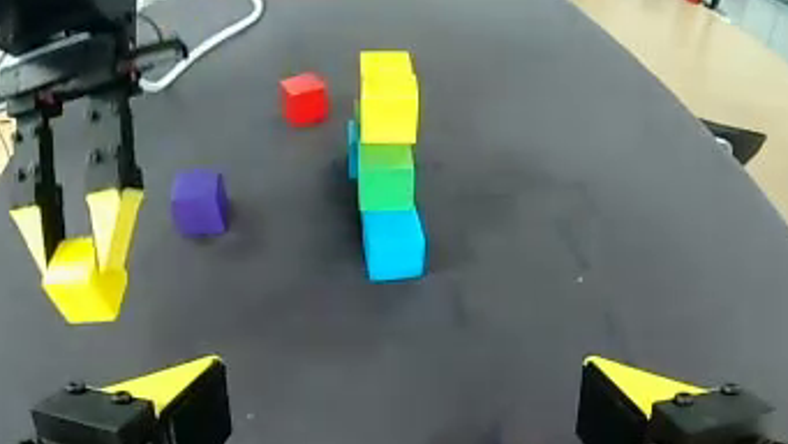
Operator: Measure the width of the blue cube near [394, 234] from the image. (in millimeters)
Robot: 32
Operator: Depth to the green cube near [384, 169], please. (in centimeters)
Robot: 26.0
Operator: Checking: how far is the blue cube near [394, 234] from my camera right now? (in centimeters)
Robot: 26.1
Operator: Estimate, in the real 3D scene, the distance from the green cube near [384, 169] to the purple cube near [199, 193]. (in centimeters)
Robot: 11.6
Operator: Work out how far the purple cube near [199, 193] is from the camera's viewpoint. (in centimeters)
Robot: 27.5
